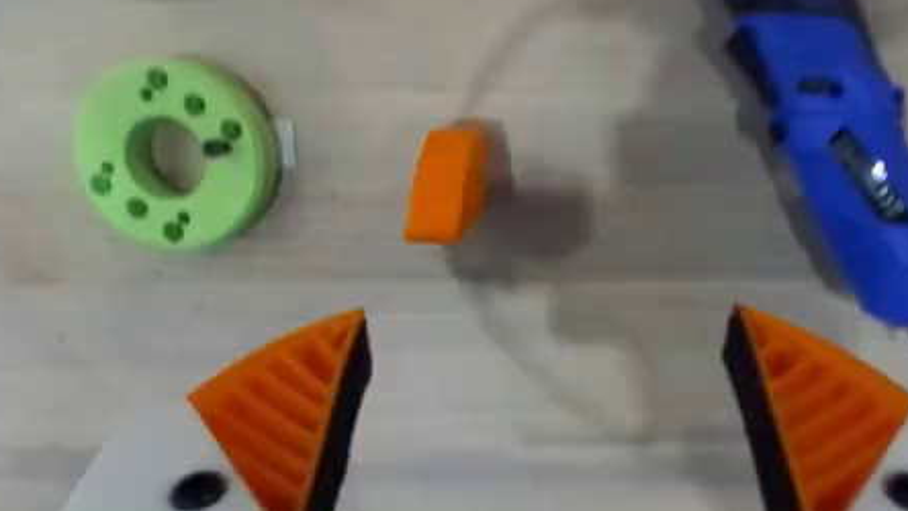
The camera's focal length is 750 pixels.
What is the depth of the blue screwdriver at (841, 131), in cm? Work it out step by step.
Actual span ≈ 5.3 cm
Edges: (790, 158), (904, 99)
Span in pixels = √((904 − 790)² + (158 − 99)²) = 128 px
Depth = focal length × actual span ÷ span in pixels = 750 × 5.3 ÷ 128 = 31.1 cm
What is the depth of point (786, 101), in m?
0.305
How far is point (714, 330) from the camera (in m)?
0.368
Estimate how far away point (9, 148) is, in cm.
36.1
